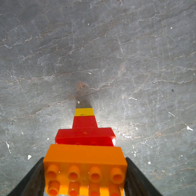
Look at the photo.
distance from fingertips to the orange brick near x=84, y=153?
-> 0.5 inches
